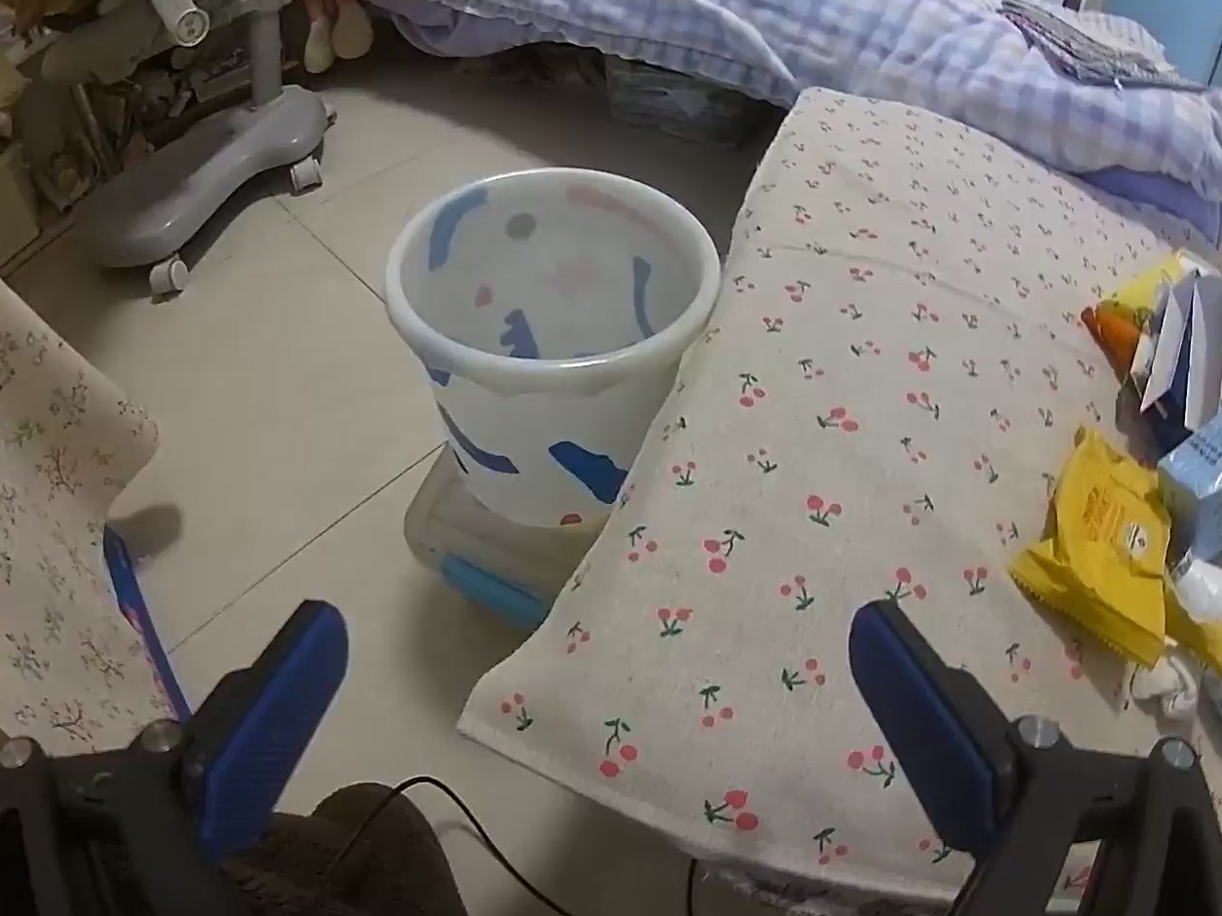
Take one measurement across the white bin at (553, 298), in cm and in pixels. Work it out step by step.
Actual span ≈ 21.3 cm
Edge pixels: (459, 463), (606, 174)
Apparent span = √((606 − 459)² + (463 − 174)²) = 324 px
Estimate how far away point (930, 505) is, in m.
0.21
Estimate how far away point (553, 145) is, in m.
1.00
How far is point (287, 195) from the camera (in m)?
0.94
